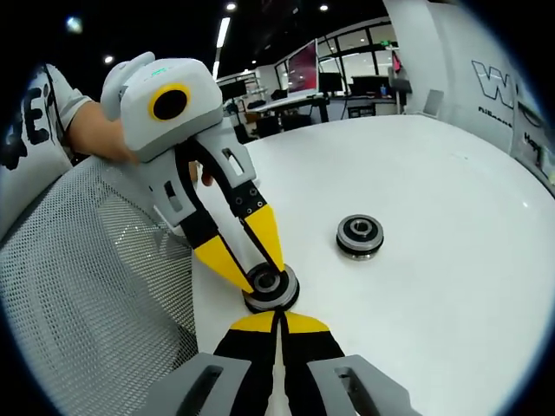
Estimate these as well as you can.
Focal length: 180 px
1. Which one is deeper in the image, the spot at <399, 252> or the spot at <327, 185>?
the spot at <327, 185>
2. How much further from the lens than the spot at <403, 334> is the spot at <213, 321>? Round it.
4 cm
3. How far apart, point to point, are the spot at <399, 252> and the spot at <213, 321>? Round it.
17 cm
